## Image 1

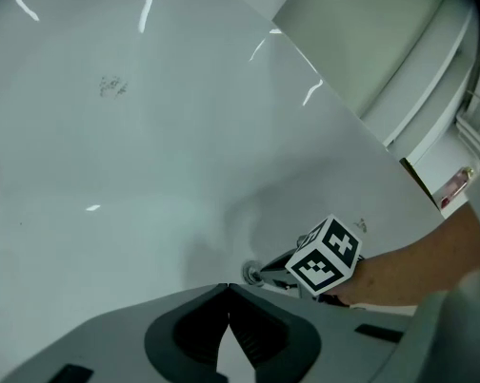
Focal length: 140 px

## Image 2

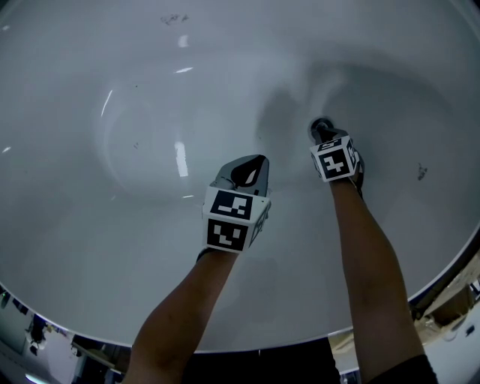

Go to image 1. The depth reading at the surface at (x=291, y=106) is 37.3 centimetres.
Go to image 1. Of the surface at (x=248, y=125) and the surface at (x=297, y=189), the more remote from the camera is the surface at (x=297, y=189).
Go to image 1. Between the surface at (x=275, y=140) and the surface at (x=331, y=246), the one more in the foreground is the surface at (x=331, y=246).
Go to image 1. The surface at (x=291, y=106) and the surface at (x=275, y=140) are 11.0 centimetres apart.
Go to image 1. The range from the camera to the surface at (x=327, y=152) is 41.1 centimetres.
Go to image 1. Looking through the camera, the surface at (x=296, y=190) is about 42.1 centimetres away.
